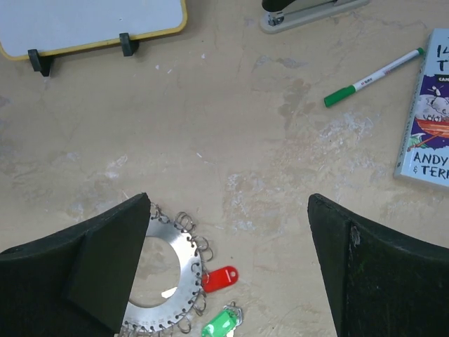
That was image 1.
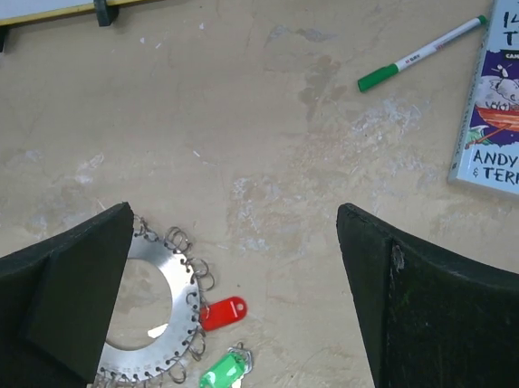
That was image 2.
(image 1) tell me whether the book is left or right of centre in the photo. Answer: right
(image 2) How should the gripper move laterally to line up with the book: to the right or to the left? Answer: right
